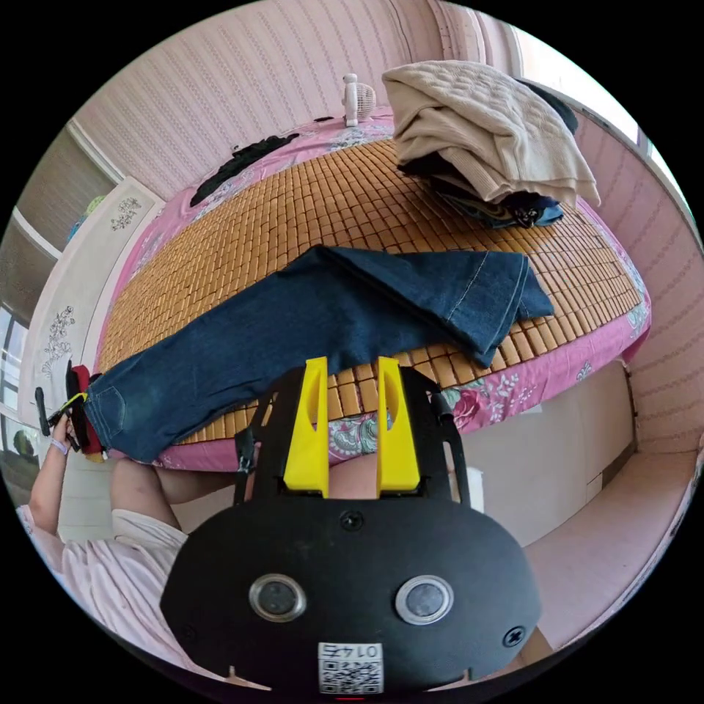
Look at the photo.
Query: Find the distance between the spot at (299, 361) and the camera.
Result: From the lens, the spot at (299, 361) is about 27.7 centimetres away.
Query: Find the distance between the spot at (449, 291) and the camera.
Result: From the lens, the spot at (449, 291) is about 25.1 centimetres away.
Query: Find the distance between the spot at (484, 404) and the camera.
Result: From the lens, the spot at (484, 404) is about 22.9 centimetres away.
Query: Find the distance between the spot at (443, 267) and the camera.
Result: From the lens, the spot at (443, 267) is about 26.6 centimetres away.
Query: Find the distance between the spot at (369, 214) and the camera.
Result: From the lens, the spot at (369, 214) is about 35.1 centimetres away.
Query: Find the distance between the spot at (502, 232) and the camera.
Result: From the lens, the spot at (502, 232) is about 27.5 centimetres away.
